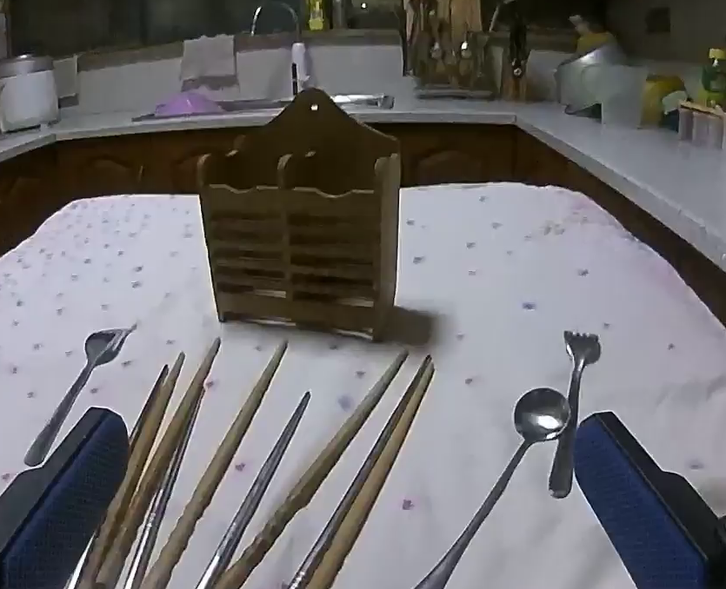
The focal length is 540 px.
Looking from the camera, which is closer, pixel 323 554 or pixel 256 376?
pixel 323 554

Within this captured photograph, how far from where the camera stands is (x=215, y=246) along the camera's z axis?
416 millimetres

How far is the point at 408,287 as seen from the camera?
0.495 meters

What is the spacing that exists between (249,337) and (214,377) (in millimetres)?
56

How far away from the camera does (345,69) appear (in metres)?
1.839

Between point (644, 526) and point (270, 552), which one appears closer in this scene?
point (644, 526)

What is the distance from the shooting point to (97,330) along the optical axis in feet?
1.368

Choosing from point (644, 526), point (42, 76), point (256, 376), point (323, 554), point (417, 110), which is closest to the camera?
point (644, 526)

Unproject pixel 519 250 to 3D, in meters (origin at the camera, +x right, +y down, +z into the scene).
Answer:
(0.171, -0.046, 0.567)

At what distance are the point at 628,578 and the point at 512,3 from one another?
2.126 metres

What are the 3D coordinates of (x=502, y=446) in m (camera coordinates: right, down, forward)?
(0.081, 0.089, 0.296)

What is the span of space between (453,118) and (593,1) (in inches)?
41.89

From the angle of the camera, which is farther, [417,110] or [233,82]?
[233,82]

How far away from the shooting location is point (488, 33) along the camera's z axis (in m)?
1.626

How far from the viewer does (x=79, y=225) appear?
2.254 feet

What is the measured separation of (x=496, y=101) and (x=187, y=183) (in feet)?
3.469

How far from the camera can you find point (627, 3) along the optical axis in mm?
1611

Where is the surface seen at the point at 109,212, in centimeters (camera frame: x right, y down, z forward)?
(-37.7, -11.9, 73.0)

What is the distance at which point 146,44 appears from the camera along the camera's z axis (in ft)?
6.147

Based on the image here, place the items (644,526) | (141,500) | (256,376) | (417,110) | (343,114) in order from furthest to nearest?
(417,110)
(343,114)
(256,376)
(141,500)
(644,526)

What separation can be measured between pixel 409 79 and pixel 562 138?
3.268 ft

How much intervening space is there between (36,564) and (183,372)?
1.032 feet

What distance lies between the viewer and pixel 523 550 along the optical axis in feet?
0.742
